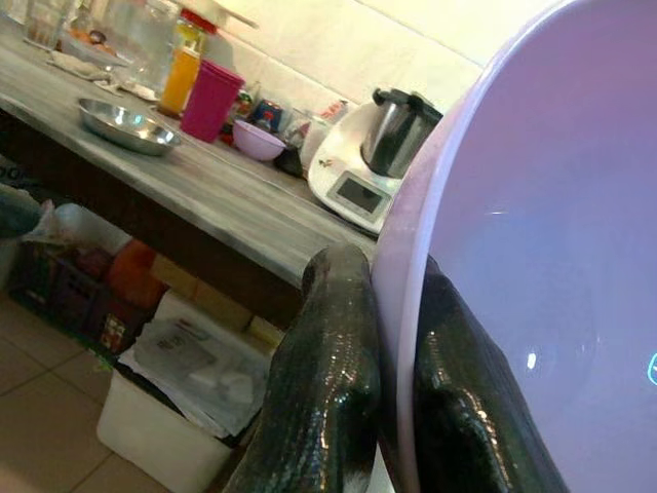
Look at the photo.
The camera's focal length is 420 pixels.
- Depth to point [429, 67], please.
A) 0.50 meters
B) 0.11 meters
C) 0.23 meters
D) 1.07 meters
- D) 1.07 meters
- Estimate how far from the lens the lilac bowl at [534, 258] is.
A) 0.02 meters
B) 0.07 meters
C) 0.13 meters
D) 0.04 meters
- C) 0.13 meters
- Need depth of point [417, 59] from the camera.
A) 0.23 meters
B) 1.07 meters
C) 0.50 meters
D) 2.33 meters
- B) 1.07 meters
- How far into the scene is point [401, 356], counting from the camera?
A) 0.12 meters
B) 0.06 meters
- B) 0.06 meters
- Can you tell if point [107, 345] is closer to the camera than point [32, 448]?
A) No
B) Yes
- A) No
